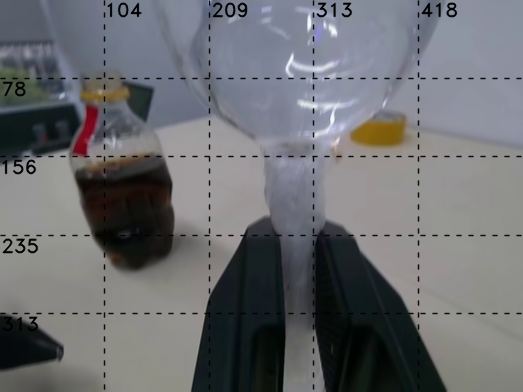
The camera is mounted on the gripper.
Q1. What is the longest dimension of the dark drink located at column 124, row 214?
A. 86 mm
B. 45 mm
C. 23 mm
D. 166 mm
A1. D. 166 mm

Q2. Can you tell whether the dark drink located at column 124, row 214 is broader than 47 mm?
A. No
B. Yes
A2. B. Yes

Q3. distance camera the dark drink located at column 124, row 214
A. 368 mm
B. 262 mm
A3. B. 262 mm

